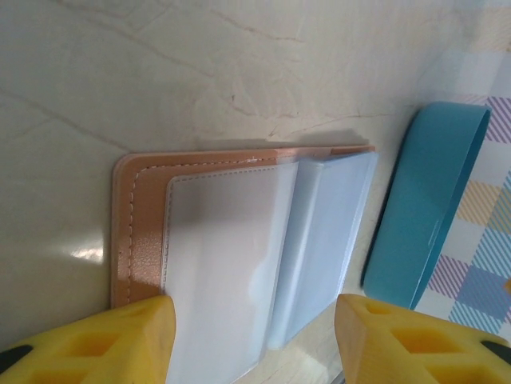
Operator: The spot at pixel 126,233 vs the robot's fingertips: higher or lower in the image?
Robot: higher
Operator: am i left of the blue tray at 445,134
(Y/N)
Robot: Y
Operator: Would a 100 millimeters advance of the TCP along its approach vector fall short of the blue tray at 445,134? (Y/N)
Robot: Y
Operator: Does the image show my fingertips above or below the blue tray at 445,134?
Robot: below
